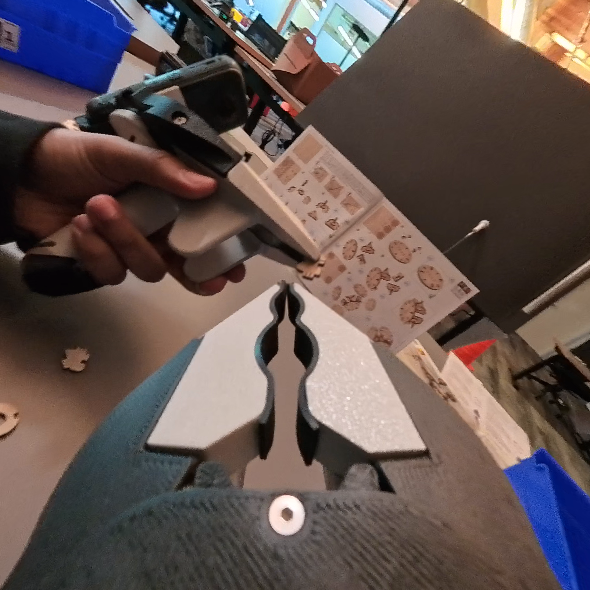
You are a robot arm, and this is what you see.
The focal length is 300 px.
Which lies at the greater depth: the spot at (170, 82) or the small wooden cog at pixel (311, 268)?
spot at (170, 82)
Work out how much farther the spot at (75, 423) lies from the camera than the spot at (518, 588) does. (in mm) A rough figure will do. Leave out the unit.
123
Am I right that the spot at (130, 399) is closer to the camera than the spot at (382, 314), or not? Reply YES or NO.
YES
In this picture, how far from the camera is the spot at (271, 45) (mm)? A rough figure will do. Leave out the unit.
2877
